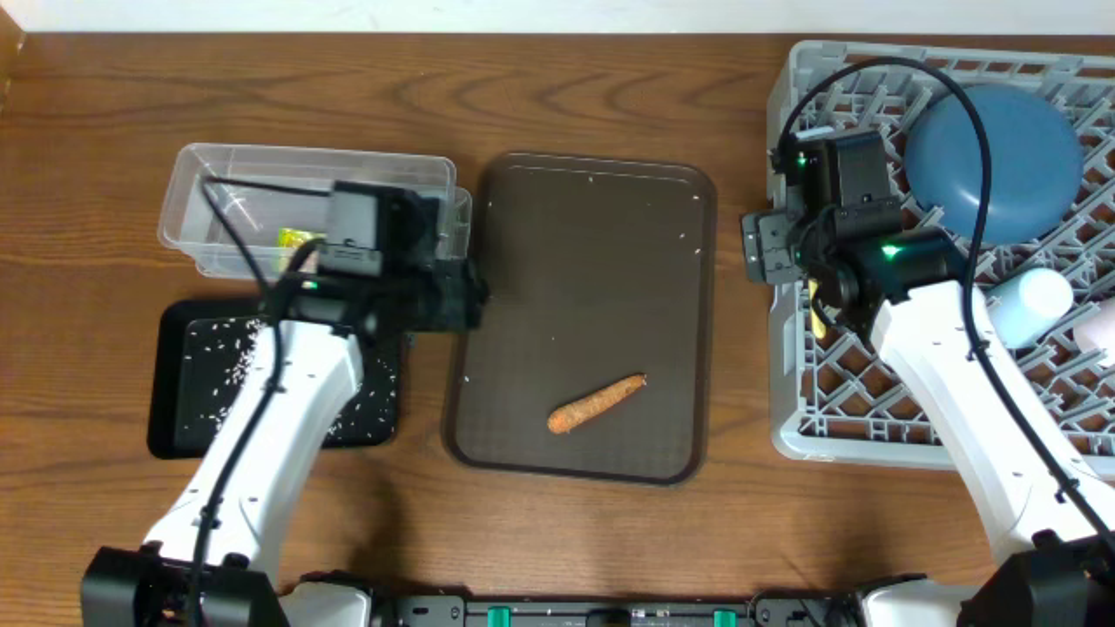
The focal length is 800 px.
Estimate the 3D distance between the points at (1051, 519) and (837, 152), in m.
0.28
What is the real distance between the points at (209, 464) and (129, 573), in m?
0.07
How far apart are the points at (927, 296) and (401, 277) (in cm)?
40.7
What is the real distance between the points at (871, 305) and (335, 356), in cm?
36.1
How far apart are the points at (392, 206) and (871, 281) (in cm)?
36.1
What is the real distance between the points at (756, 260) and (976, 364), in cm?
28.3
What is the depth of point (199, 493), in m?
0.45
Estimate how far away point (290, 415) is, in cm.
48.8
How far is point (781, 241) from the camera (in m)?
0.72
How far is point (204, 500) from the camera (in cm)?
44.2
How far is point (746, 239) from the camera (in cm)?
73.9
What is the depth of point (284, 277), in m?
0.57
